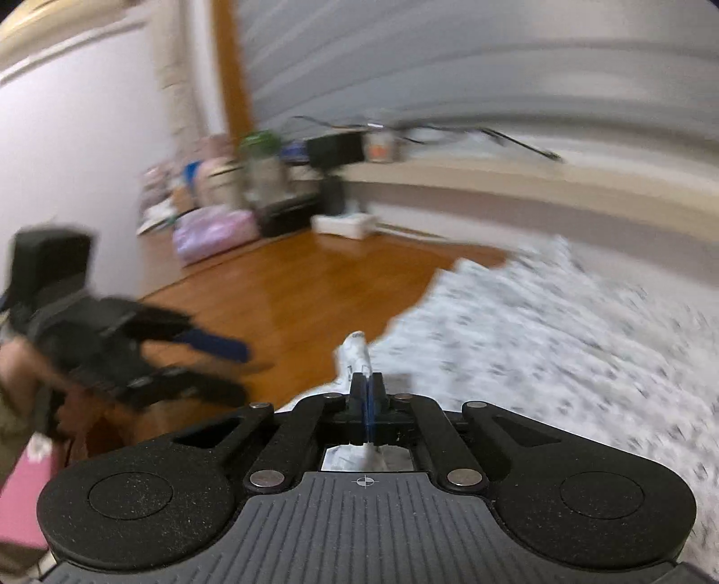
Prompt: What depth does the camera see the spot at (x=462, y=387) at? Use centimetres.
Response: Around 22.1 cm.

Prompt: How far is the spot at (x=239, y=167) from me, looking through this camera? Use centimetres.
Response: Around 73.4 cm.

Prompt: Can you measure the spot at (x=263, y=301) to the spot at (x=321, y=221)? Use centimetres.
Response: Around 23.8 cm.

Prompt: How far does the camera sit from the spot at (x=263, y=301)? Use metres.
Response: Around 0.393 m.

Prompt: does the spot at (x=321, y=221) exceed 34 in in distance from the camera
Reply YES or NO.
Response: NO.

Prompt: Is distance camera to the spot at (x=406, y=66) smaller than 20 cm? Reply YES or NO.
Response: NO.

